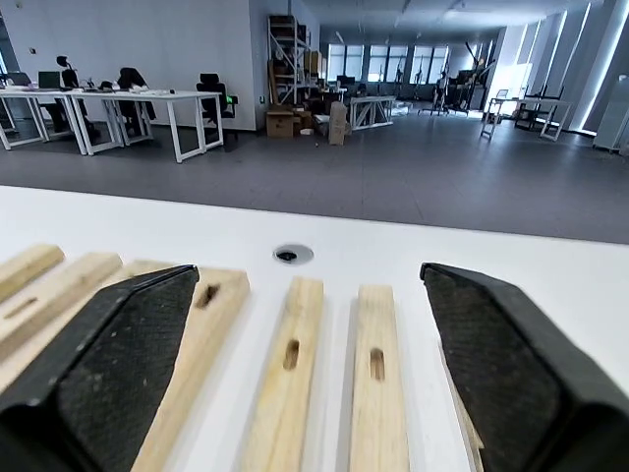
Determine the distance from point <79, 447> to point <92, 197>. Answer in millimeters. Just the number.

668

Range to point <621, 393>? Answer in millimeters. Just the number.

45

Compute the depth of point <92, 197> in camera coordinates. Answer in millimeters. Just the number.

579

